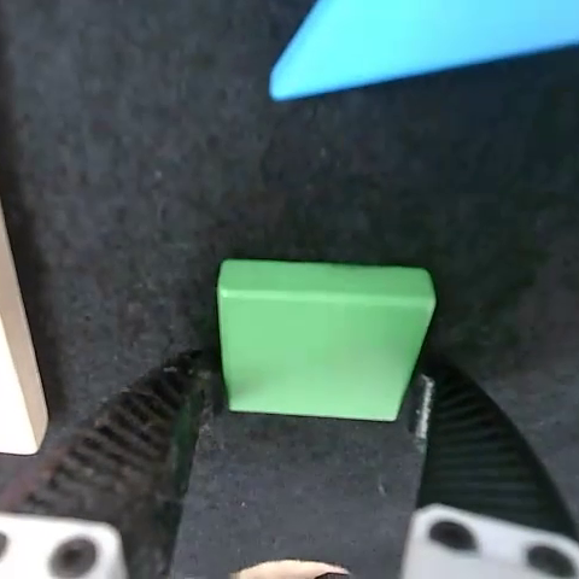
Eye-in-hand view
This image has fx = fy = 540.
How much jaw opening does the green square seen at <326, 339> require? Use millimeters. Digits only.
41
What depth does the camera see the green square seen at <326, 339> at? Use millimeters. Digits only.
109
